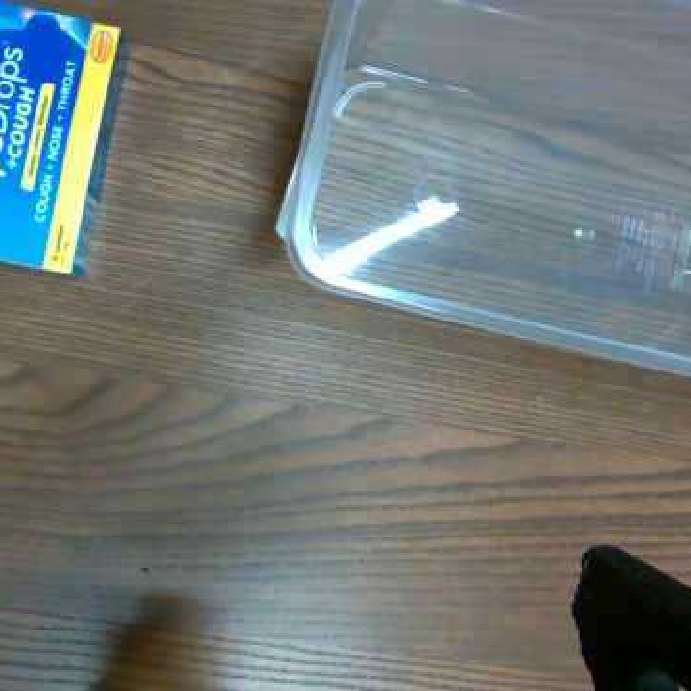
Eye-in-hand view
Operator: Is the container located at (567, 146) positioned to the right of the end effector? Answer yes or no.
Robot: Yes.
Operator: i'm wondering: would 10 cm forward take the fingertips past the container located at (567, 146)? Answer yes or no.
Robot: No.
